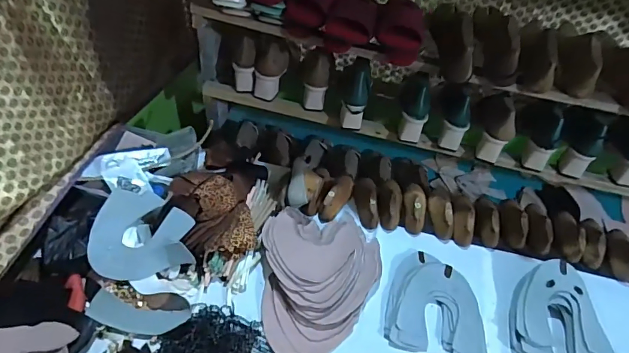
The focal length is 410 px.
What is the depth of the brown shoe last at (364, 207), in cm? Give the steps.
Opposite edges: (363, 177), (368, 229)
Actual size ≈ 11.5 cm
Apparent size = √((368 − 363)² + (229 − 177)²) = 52 px
Distance = focal length × actual size / apparent size = 410 × 11.5 / 52 = 90.7 cm
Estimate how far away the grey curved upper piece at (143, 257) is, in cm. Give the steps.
Opposite edges: (87, 259), (195, 259)
Actual size ≈ 20.3 cm
Apparent size = 195 − 87 = 108 px
Distance = focal length × actual size / apparent size = 410 × 20.3 / 108 = 77.1 cm
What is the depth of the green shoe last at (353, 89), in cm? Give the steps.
Opposite edges: (361, 57), (351, 129)
Actual size ≈ 15.8 cm
Apparent size = √((361 − 351)² + (129 − 57)²) = 73 px
Distance = focal length × actual size / apparent size = 410 × 15.8 / 73 = 88.7 cm
